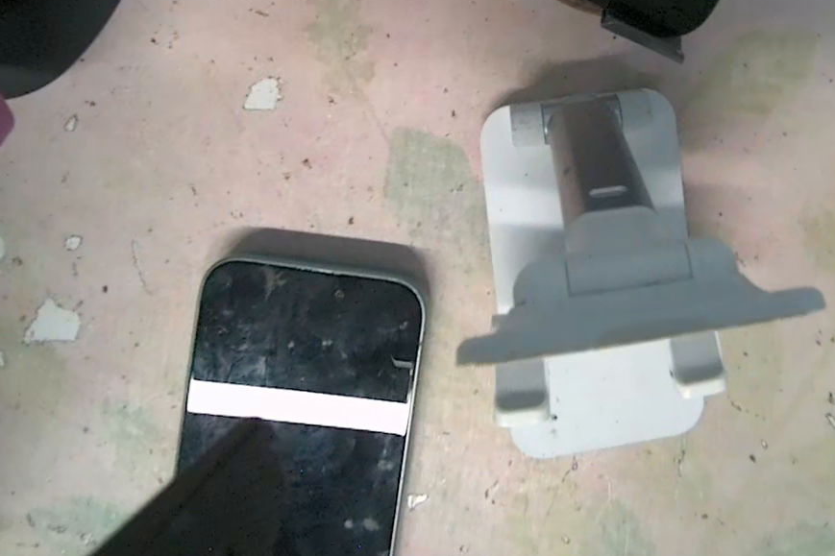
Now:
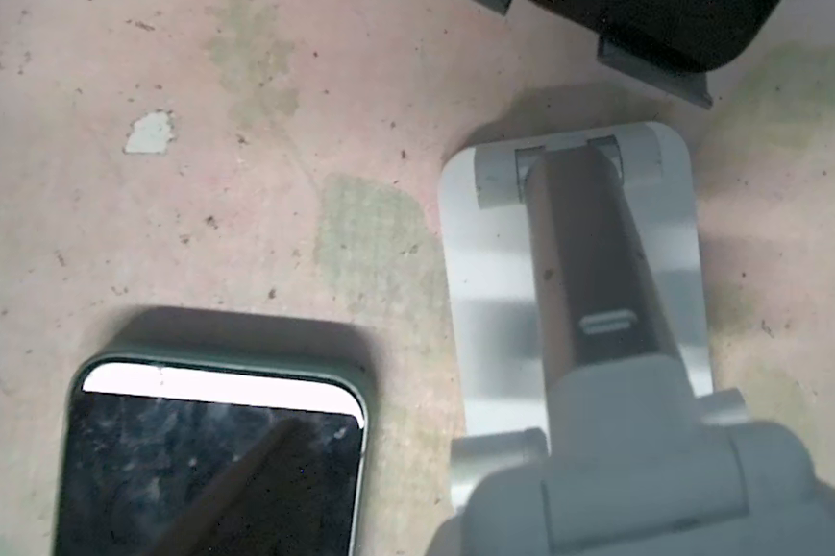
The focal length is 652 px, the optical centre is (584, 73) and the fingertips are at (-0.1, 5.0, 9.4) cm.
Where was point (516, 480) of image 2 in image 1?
[547, 263]
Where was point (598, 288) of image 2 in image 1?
[600, 172]
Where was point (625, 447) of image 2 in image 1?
[616, 247]
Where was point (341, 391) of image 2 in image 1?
[405, 291]
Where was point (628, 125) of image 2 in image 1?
[628, 91]
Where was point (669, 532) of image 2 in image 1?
[642, 287]
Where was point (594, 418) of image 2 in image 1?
[596, 235]
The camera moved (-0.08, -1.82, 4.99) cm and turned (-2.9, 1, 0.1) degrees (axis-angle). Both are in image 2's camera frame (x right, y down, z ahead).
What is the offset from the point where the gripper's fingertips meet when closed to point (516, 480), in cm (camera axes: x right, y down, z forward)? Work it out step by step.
Match in image 1: (547, 263)
Lens distortion: small
Corrected for the turn = (547, 263) rotated by (2.9, -1, -0.1) degrees = (536, 228)
Shift in y = 228 − 480 = -252 px
Pixels from centre = 228 − 73 = 155 px
Depth = (focal length × move down − pixels from centre × move ahead) / shift = (652 × (-1.82) − 155 × 4.99) / (-252) = (-1186.64 − 773.45) / (-252) = -1960.09 / (-252) = 7.8 cm
Right of the camera ≈ -0.8 cm
Down from the camera ≈ 4.5 cm
Offset = (right, down, depth) − fingertips = (-0.8, 4.5, 7.8) − (-0.1, 5.0, 9.4) = (-0.7, -0.5, -1.6) cm
Between the fingers? maybe
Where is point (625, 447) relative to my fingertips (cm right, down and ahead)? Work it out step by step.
Match in image 1: (616, 247)
Lens distortion: small
Corrected for the turn = (616, 247) rotated by (2.9, -1, -0.1) degrees = (605, 212)
Shift in y = 212 − 447 = -235 px
Pixels from centre = 212 − 73 = 139 px
Depth = (focal length × move down − pixels from centre × move ahead) / shift = (652 × (-1.82) − 139 × 4.99) / (-235) = (-1186.64 − 693.61) / (-235) = -1880.25 / (-235) = 8.0 cm
Right of the camera ≈ 0.5 cm
Down from the camera ≈ 4.3 cm
Offset = (right, down, depth) − fingertips = (0.5, 4.3, 8.0) − (-0.1, 5.0, 9.4) = (0.6, -0.7, -1.4) cm
Between the fingers? maybe
